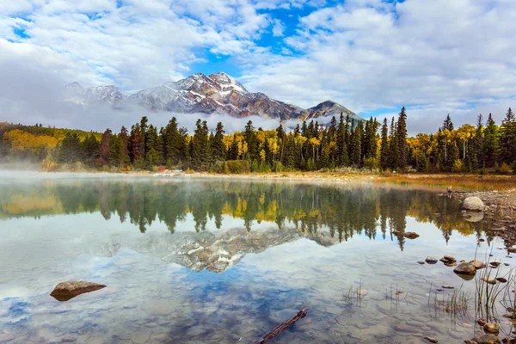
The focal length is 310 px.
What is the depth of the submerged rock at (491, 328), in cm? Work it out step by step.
Edges: (483, 327), (499, 328)
Actual span ≈ 29.4 cm
Span in pixels = sqrt((499 - 483)^2 + (328 - 327)^2) = 16 px
Depth = focal length * actual span / span in pixels = 310 * 29.4 / 16 = 569.6 cm
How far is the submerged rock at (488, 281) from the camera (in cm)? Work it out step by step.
Edges: (480, 278), (497, 281)
Actual span ≈ 42.1 cm
Span in pixels = sqrt((497 - 480)^2 + (281 - 278)^2) = 17 px
Depth = focal length * actual span / span in pixels = 310 * 42.1 / 17 = 767.7 cm
